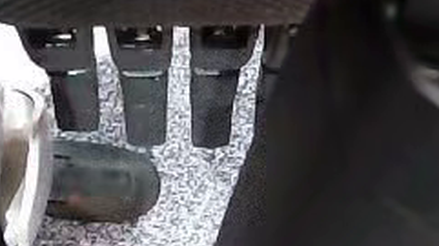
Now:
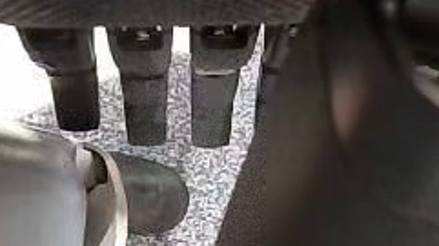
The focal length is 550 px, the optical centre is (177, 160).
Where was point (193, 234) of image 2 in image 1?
[168, 218]
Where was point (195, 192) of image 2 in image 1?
[166, 176]
